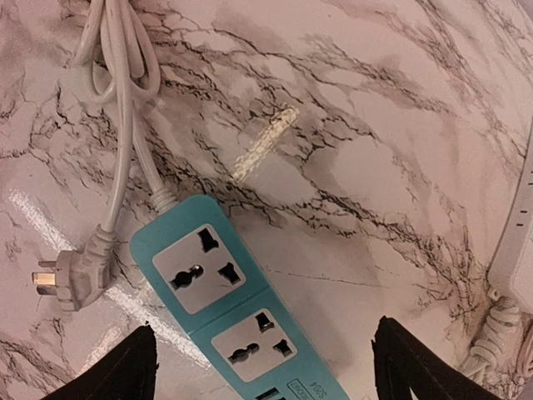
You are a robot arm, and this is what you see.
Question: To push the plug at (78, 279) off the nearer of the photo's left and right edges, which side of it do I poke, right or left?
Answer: Right

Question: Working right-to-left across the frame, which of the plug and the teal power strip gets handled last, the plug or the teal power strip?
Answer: The plug

